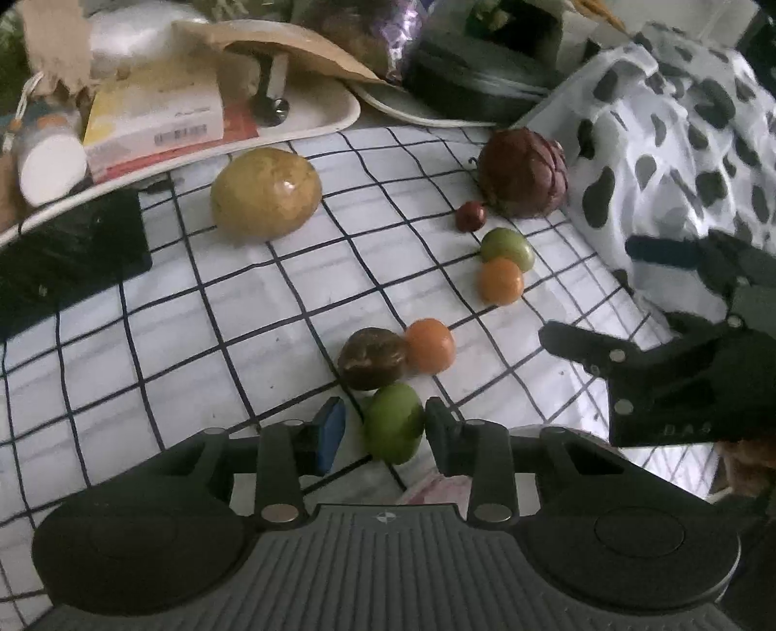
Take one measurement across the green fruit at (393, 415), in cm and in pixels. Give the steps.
Actual span ≈ 3.6 cm
Edges: (393, 384), (393, 465)
Apparent span = 465 − 384 = 81 px
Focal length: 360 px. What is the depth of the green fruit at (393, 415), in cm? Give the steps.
Distance from the camera = focal length × actual span / apparent span = 360 × 3.6 / 81 = 16.0 cm
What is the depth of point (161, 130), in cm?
19.0
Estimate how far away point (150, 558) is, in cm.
4.1
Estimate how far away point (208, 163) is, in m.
0.217
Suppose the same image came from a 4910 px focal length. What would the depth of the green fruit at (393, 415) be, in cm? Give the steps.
Distance from the camera = focal length × actual span / apparent span = 4910 × 3.6 / 81 = 218.2 cm
